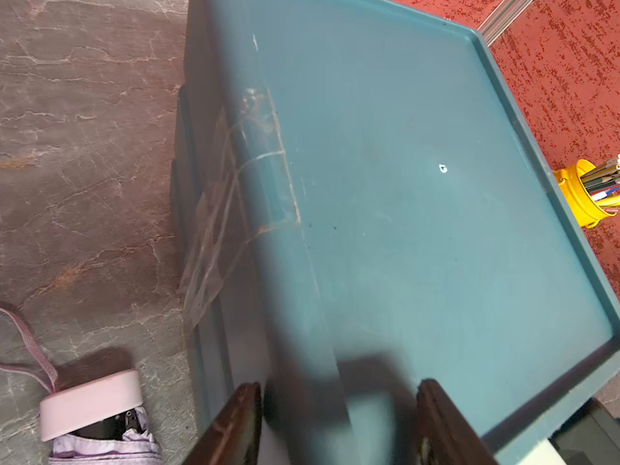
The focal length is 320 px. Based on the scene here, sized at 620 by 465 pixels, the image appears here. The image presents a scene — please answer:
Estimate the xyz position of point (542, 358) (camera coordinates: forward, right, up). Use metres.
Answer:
(0.131, 0.099, -0.050)

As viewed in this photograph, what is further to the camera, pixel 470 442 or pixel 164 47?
pixel 164 47

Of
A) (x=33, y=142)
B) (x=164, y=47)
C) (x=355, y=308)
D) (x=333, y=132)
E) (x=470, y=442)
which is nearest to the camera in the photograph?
(x=470, y=442)

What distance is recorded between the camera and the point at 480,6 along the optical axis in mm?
638

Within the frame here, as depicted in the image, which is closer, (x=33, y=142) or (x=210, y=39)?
(x=210, y=39)

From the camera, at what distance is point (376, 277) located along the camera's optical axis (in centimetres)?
10.8

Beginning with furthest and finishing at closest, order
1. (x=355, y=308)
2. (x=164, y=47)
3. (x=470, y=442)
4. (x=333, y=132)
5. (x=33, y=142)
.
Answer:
(x=164, y=47)
(x=33, y=142)
(x=333, y=132)
(x=355, y=308)
(x=470, y=442)

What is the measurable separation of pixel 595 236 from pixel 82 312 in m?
0.793

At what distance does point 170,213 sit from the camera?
1.037ft

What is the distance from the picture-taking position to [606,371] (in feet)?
0.458

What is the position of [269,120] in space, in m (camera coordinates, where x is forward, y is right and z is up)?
(0.102, -0.012, 0.033)

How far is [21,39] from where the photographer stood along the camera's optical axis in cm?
32.0

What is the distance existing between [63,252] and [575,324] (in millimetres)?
348

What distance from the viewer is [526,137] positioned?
184mm

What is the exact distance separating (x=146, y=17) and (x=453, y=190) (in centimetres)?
41.4

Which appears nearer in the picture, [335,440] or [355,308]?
[335,440]

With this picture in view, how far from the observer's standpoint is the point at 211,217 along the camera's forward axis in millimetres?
133

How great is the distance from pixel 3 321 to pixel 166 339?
0.344 ft

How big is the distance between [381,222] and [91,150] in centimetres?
30.2

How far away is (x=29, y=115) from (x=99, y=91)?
0.060m

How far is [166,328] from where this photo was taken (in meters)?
0.283

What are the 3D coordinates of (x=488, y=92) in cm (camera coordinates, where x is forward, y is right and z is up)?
(18.8, 11.2, 8.2)

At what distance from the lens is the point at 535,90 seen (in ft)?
2.076
